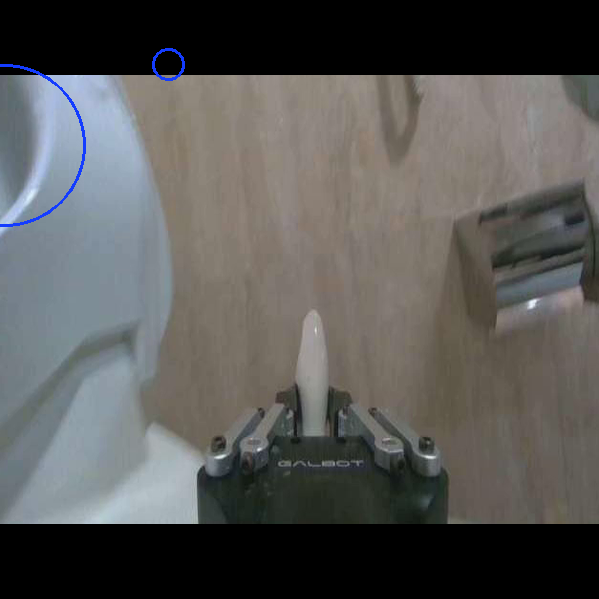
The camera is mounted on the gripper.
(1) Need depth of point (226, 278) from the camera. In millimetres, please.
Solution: It's 629mm away.
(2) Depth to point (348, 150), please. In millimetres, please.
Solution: That's 544mm.
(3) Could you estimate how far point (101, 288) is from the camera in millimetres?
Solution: About 246mm from the camera.
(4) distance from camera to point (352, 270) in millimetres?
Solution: Approximately 556mm.
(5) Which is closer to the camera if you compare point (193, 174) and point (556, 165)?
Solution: Looks like point (556, 165).
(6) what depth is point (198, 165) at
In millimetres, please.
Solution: Roughly 636mm from the viewpoint.
